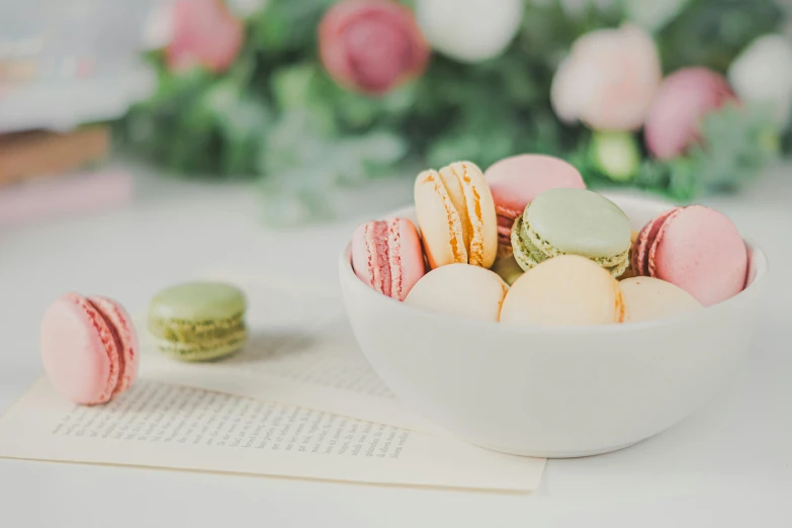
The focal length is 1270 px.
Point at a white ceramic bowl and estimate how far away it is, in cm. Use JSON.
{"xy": [555, 367], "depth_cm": 44.1}
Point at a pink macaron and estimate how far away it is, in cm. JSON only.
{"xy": [693, 253], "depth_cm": 49.4}
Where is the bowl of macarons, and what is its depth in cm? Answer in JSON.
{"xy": [551, 305], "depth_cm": 45.1}
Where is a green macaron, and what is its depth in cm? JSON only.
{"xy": [573, 230], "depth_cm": 48.3}
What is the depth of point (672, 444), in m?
0.500
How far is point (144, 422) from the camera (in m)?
0.526
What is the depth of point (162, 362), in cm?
58.7
